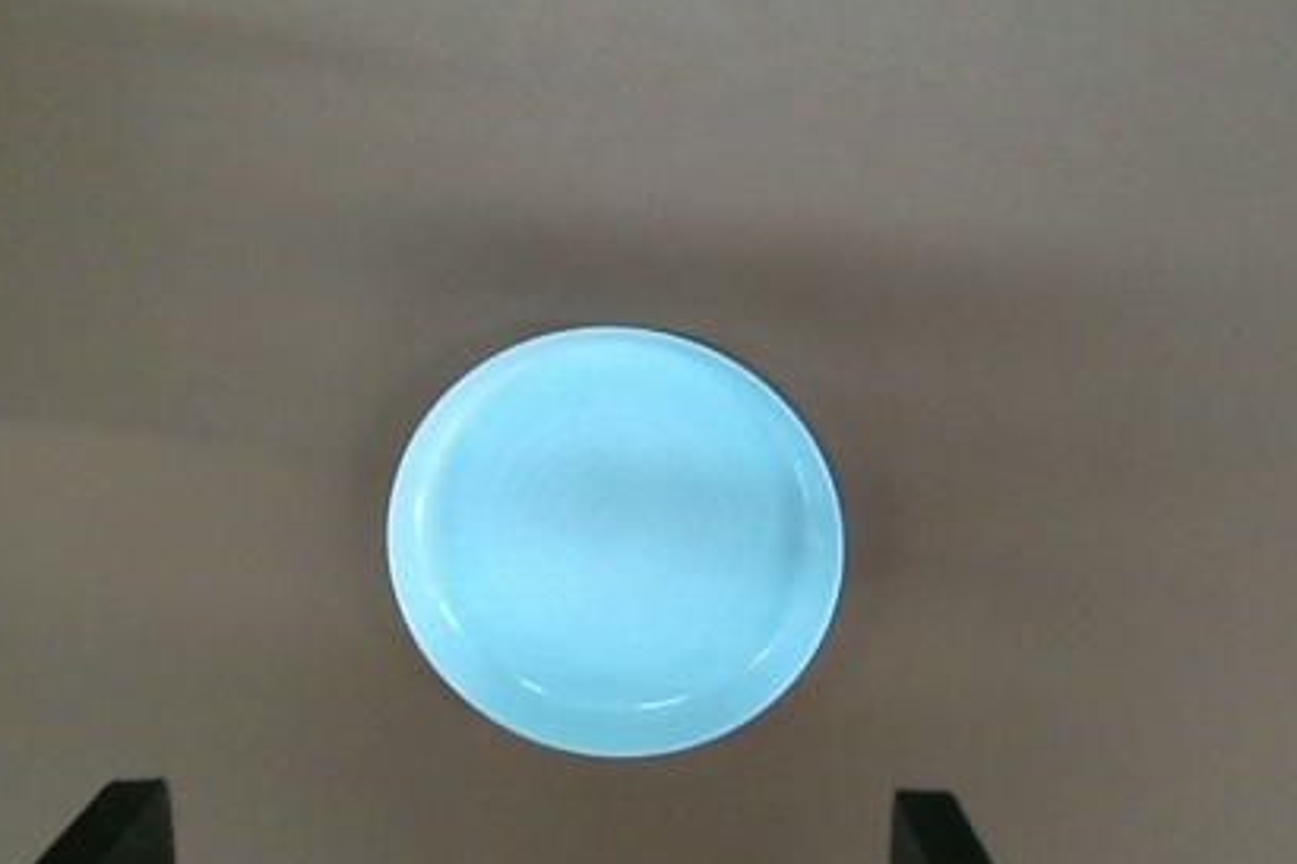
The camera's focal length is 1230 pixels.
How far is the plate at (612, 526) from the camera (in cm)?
50.7
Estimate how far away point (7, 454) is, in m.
0.526
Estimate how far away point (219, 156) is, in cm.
48.9
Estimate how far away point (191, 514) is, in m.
0.526
